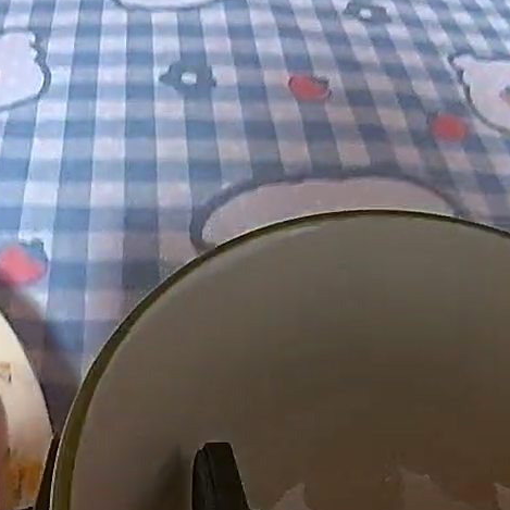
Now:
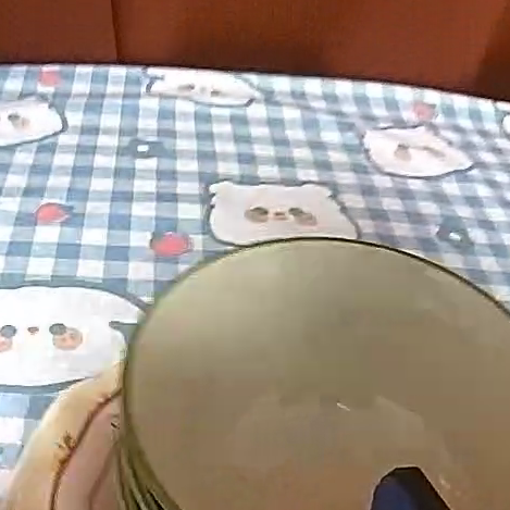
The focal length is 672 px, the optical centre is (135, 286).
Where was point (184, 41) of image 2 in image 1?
out of view
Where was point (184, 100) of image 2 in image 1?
out of view
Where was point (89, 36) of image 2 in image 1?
out of view
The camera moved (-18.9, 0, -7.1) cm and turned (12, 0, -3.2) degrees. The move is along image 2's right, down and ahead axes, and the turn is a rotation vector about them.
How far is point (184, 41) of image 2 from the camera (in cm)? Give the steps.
Match in image 1: out of view, so can't triangulate
Estimated depth ≈ 56.9 cm
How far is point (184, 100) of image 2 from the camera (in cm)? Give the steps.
Match in image 1: out of view, so can't triangulate
Estimated depth ≈ 54.3 cm
